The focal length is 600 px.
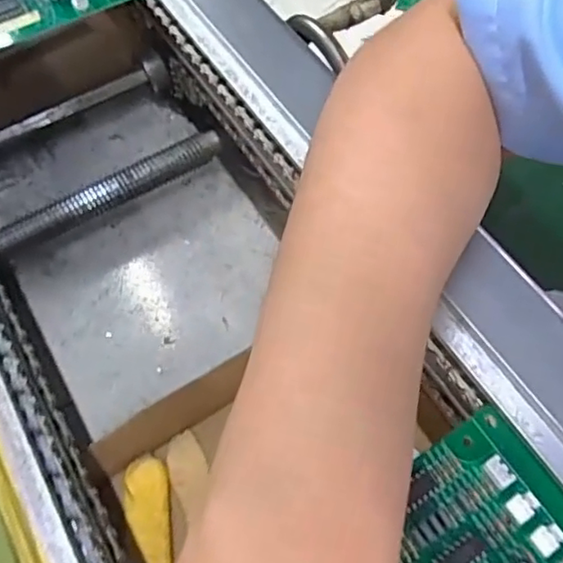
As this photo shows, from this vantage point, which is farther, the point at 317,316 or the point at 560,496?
the point at 560,496

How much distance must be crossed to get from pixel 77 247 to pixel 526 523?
1.021 feet

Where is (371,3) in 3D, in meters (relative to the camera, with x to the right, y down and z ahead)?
(0.065, -0.200, 0.420)

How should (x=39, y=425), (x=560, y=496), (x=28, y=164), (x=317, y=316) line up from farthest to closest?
1. (x=28, y=164)
2. (x=39, y=425)
3. (x=560, y=496)
4. (x=317, y=316)

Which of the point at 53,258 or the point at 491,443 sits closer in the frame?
the point at 491,443

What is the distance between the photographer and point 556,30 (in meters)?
0.178

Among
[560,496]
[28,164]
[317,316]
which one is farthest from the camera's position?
[28,164]

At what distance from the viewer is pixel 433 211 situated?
180 mm

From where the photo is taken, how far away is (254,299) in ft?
1.217

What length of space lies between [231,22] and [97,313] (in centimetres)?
18.8

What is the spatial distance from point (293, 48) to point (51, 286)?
0.211 metres

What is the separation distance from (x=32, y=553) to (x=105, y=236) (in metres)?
0.233

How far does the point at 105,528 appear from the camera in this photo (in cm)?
24.6

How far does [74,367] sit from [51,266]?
0.076 meters

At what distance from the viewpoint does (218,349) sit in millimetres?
353

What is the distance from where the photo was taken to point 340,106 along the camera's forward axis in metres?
0.218

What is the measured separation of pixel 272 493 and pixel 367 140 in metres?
0.116

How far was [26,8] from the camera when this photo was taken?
0.354 m

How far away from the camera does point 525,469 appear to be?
217mm

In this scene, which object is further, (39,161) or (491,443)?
(39,161)

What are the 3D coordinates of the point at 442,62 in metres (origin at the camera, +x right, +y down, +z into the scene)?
(0.056, -0.077, 0.203)

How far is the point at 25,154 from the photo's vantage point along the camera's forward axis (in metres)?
0.441

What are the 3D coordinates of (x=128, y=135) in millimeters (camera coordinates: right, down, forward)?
(-110, -108, 443)
